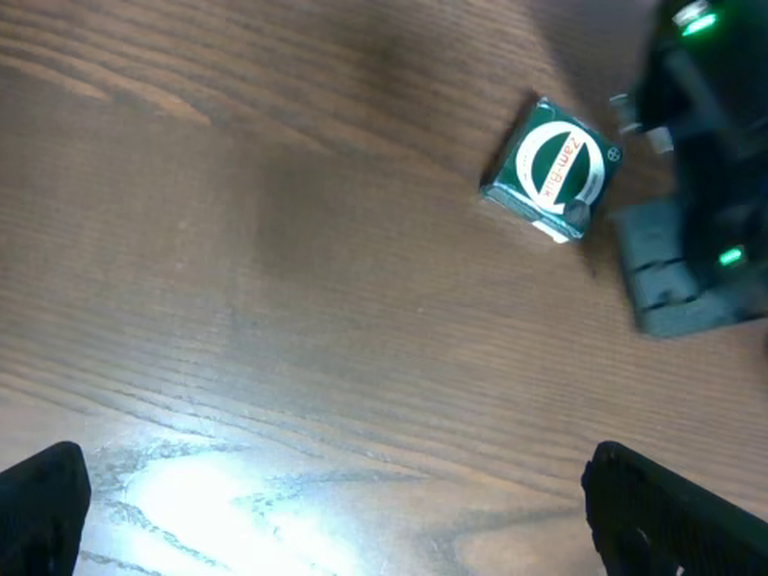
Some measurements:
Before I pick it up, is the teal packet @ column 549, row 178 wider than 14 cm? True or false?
false

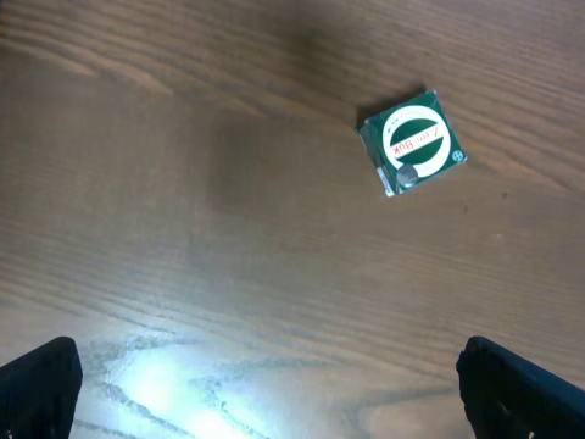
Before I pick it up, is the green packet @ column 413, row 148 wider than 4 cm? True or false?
true

